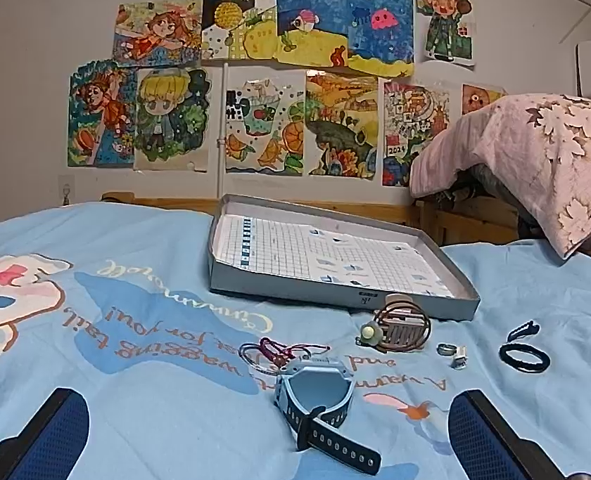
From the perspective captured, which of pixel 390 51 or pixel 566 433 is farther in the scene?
pixel 390 51

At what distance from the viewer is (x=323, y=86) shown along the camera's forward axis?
1434mm

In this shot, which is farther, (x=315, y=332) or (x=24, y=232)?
(x=24, y=232)

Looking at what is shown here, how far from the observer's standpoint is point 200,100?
54.80 inches

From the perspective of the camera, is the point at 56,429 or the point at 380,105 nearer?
the point at 56,429

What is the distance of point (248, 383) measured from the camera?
30.3 cm

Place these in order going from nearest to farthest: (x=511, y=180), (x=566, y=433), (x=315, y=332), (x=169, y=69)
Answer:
(x=566, y=433), (x=315, y=332), (x=511, y=180), (x=169, y=69)

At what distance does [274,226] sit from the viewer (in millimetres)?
691

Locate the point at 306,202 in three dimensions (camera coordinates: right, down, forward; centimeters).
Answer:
(3.8, -12.7, 148.2)

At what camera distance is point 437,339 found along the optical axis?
1.500 ft

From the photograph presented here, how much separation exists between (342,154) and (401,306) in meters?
1.10

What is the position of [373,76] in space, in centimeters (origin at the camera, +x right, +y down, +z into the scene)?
(28.1, -57.9, 144.8)

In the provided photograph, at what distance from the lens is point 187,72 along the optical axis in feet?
4.50

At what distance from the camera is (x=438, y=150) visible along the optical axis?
1309 millimetres

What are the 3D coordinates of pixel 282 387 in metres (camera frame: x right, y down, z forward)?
(-0.008, 0.101, 0.285)

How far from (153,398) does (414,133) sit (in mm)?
1435

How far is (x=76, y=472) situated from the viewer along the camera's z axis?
7.01 inches

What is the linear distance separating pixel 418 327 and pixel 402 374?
0.10 meters

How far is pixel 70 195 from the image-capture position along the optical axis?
4.549 feet

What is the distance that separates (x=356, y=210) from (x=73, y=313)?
1.24 metres

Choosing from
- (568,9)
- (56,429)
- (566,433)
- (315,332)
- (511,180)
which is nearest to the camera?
(56,429)

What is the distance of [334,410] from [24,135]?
61.01 inches

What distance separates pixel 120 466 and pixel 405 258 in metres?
0.57
